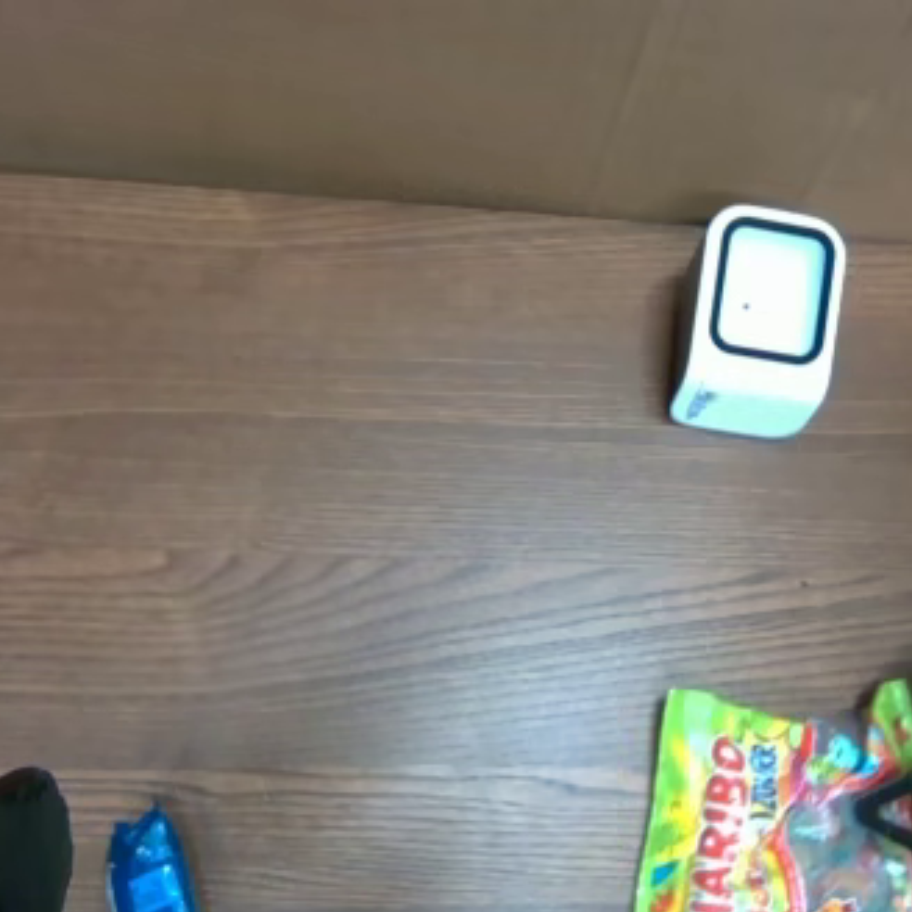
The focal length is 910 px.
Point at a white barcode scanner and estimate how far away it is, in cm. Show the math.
Pixel: (766, 276)
Edge pixels: (743, 435), (775, 209)
Span in pixels = sqrt((775 - 743)^2 + (435 - 209)^2) = 228 px
Physical span ≈ 14.0 cm
Distance from the camera = focal length * physical span / span in pixels = 910 * 14.0 / 228 = 55.9 cm
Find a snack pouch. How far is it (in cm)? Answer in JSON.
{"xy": [766, 871], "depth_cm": 51.1}
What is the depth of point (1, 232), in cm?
57.3
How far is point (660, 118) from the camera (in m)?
0.564
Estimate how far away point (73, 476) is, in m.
0.530
